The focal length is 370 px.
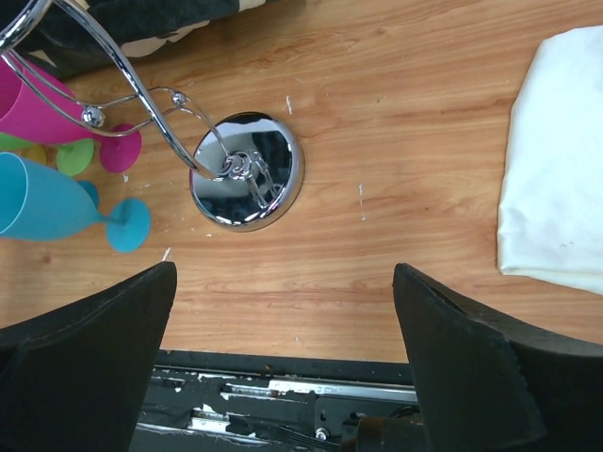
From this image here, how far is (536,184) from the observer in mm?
334

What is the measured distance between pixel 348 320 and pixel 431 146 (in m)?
0.202

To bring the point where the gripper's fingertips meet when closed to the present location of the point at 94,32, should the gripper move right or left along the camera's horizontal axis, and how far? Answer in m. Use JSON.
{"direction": "left", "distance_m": 0.136}

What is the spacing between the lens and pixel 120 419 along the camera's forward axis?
105mm

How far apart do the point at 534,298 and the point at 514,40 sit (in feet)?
0.867

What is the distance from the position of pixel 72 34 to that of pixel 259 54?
21.7 cm

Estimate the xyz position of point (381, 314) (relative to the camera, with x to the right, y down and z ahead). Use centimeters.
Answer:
(8.3, 9.1, 36.9)

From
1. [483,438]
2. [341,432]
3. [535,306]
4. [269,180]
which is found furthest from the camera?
[269,180]

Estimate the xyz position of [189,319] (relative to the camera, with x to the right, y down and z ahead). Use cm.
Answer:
(-13.1, 11.5, 43.8)

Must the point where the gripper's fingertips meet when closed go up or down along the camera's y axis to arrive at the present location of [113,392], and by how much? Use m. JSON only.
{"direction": "down", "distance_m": 0.028}

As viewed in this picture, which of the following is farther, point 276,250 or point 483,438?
point 276,250

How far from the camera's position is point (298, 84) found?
451 mm

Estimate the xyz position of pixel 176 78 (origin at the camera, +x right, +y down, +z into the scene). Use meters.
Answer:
(-0.173, -0.205, 0.516)

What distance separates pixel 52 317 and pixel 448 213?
350 mm

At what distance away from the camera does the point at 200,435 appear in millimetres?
405

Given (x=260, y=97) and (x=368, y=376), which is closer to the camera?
(x=368, y=376)

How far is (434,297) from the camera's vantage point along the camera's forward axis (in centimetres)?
10.6

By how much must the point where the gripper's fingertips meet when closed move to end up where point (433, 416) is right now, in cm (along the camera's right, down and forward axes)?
(4.6, 3.7, -4.3)

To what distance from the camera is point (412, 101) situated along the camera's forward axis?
400 mm

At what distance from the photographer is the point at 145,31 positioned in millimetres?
370

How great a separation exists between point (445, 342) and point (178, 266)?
407 millimetres

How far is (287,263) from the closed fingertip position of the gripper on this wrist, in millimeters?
263

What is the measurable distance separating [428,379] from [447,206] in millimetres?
287

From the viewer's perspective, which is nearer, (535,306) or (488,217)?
(535,306)

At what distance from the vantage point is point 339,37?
1.458 feet

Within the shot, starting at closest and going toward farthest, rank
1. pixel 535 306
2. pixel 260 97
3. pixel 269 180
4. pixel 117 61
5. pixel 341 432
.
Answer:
pixel 117 61, pixel 535 306, pixel 341 432, pixel 269 180, pixel 260 97

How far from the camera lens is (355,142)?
0.413 metres
